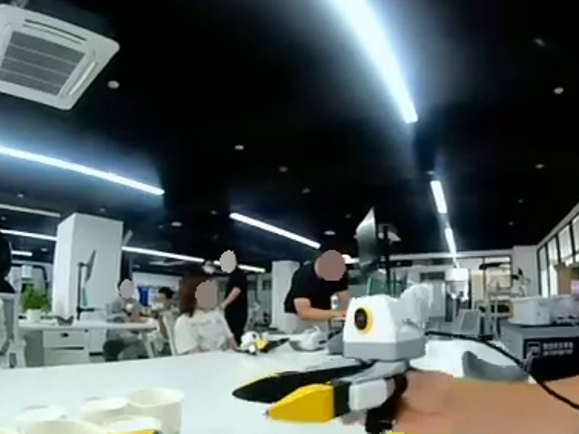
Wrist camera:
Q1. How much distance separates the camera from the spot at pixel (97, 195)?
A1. 4464mm.

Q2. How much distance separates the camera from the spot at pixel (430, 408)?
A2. 247mm.

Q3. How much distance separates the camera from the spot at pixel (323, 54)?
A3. 2216mm.

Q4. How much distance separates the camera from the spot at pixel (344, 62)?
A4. 2286mm.

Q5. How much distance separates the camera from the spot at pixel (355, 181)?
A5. 4319mm.

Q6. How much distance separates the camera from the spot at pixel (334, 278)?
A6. 2291mm.

